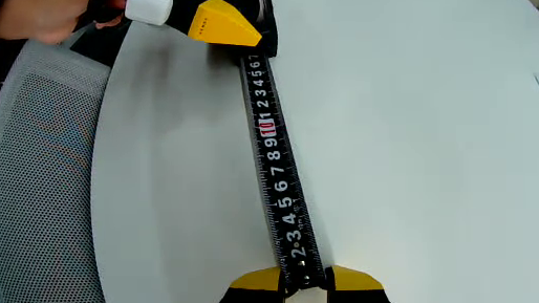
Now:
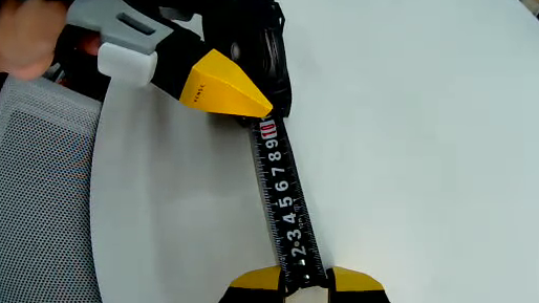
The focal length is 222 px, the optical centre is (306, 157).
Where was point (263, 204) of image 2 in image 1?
[249, 124]
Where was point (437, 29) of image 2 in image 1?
out of view
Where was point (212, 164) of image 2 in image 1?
[207, 96]
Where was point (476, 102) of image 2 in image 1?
[454, 51]
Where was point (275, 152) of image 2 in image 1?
[260, 70]
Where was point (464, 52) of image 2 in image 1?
[443, 14]
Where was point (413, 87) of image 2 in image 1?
[390, 35]
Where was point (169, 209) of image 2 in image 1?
[165, 137]
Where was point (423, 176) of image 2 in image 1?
[399, 103]
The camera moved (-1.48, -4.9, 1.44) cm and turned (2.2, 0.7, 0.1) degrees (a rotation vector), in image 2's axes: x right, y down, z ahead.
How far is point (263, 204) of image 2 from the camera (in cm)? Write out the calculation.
Match in image 1: (249, 124)
Lens distortion: small
Without the rotation = (249, 124) rotated by (-2.2, -0.7, -0.1) degrees = (246, 133)
Disparity in y = 133 - 204 = -71 px
Pixels from centre = 133 - 157 = -24 px
Depth = (focal length × move down - pixels from centre × move ahead) / disparity = (222 × (-4.9) - (-24) × 1.44) / (-71) = (-1087.8 - (-34.56)) / (-71) = -1053.24 / (-71) = 14.8 cm
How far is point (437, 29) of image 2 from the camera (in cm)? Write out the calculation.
Match in image 1: out of view, so can't triangulate
Depth ≈ 19.8 cm
